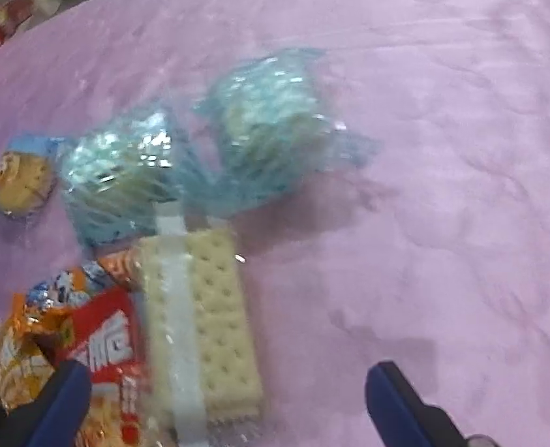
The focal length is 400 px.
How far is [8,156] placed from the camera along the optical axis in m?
0.237

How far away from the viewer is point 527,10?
0.732ft

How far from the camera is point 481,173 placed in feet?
0.590

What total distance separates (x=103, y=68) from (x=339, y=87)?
197mm

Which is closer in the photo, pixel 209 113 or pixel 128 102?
pixel 209 113

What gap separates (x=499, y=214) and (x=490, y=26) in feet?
0.484

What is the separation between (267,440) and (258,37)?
0.247 m

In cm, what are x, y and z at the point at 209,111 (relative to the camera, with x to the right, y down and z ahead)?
(-3.2, -5.8, 19.7)

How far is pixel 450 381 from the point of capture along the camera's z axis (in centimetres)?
14.4

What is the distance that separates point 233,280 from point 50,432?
0.102 meters

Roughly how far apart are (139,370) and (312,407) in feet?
0.242

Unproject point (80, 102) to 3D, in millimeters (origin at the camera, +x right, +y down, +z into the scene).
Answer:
(-151, -99, 279)

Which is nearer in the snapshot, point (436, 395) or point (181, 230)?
point (436, 395)

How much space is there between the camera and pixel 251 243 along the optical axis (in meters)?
0.191

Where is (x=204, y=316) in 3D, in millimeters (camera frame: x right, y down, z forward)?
(-28, 37, 156)

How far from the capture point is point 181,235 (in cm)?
17.2

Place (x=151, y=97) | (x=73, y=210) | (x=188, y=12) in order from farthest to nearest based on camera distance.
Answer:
(x=188, y=12) → (x=151, y=97) → (x=73, y=210)

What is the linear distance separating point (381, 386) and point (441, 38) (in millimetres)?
222

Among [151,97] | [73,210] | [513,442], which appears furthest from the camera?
[151,97]

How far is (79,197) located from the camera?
18.6 centimetres

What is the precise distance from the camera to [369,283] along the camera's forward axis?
0.170 meters

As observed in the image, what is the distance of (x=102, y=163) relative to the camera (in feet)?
0.629

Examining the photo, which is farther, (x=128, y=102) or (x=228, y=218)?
(x=128, y=102)
